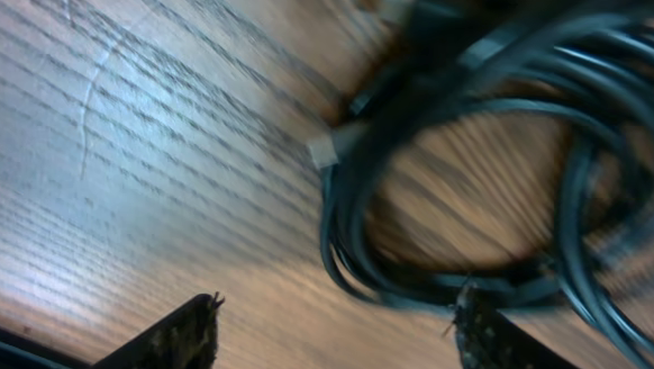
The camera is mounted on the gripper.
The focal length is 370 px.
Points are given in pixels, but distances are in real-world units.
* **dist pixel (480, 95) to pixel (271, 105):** 6.1 cm
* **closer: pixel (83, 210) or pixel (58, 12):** Pixel (58, 12)
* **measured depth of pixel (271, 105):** 11.2 cm
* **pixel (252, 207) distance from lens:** 13.5 cm
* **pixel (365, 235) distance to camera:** 14.0 cm
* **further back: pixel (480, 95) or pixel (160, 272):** Pixel (160, 272)
